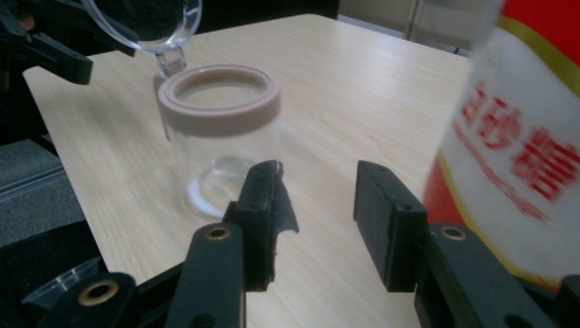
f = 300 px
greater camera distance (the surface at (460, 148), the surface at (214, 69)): The surface at (214, 69).
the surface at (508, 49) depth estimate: 0.129m.
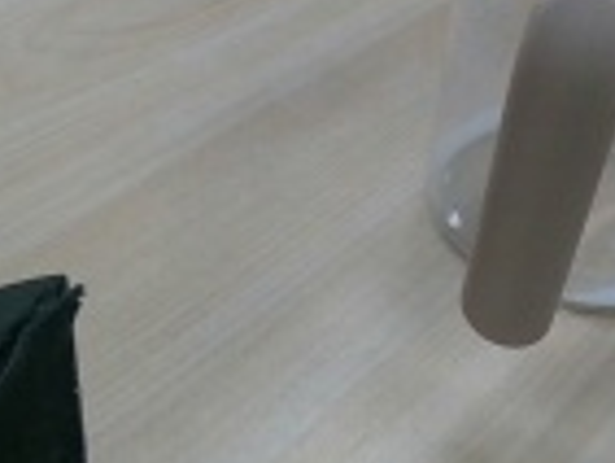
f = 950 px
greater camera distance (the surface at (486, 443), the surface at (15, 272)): The surface at (15, 272).
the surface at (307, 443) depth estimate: 0.190m.
